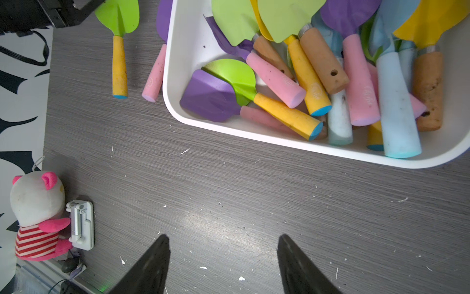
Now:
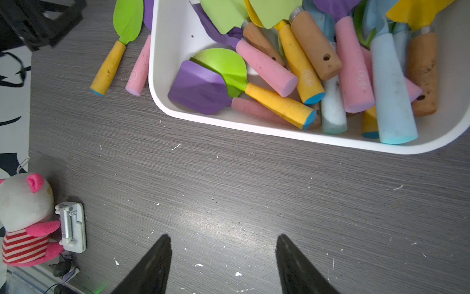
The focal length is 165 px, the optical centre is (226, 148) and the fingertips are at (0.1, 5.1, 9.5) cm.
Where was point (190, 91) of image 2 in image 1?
[200, 99]
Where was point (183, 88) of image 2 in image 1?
[194, 96]
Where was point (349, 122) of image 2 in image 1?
[354, 134]
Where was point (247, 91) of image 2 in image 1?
[255, 101]
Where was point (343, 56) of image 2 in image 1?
[350, 72]
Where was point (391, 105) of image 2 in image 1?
[396, 121]
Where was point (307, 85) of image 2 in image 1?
[314, 98]
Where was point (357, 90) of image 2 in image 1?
[363, 104]
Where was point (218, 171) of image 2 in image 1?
[225, 177]
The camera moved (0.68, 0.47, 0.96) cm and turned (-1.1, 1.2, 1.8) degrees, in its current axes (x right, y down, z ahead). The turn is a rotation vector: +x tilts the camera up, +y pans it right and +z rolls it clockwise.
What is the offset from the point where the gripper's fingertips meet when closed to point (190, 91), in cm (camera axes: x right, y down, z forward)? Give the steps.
In image 1: (200, 99)
Lens distortion: small
Without the rotation = (200, 99) rotated by (1.1, -1.2, -1.8) degrees = (195, 96)
Disparity in x = 195 - 190 = 5 px, too small to triangulate
Depth ≈ 25.6 cm
Right of the camera ≈ -5.6 cm
Down from the camera ≈ -8.2 cm
Offset = (right, down, depth) - fingertips = (-5.6, -8.2, 25.6) - (0.1, 5.1, 9.5) = (-5.7, -13.3, 16.1) cm
Would closing now pinch that exact spot? no
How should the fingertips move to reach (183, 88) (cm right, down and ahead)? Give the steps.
In image 1: (194, 96)
Lens distortion: small
Without the rotation = (194, 96) rotated by (1.1, -1.2, -1.8) degrees = (188, 93)
Disparity in x = 188 - 183 = 5 px, too small to triangulate
Depth ≈ 25.4 cm
Right of the camera ≈ -6.6 cm
Down from the camera ≈ -8.6 cm
Offset = (right, down, depth) - fingertips = (-6.6, -8.6, 25.4) - (0.1, 5.1, 9.5) = (-6.7, -13.7, 15.9) cm
Would closing now pinch that exact spot? no
